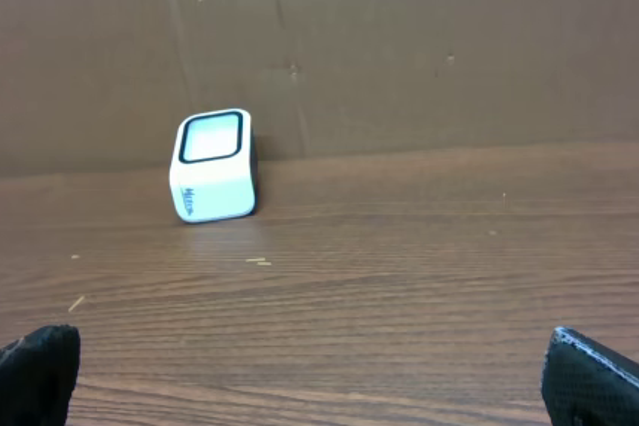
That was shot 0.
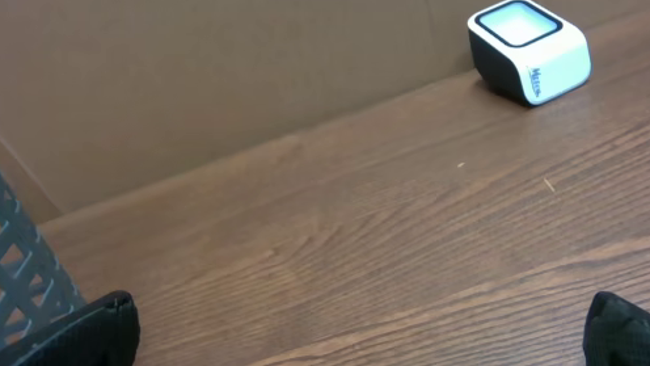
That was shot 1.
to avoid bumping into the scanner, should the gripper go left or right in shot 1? Left
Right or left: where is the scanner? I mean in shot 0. Left
